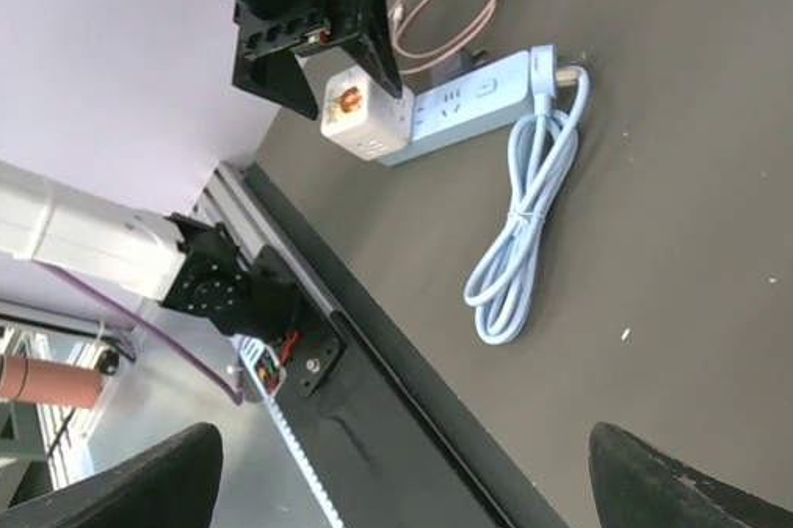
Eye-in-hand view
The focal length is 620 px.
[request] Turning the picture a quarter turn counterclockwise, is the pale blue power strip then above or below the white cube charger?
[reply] above
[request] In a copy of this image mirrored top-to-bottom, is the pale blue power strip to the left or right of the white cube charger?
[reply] right
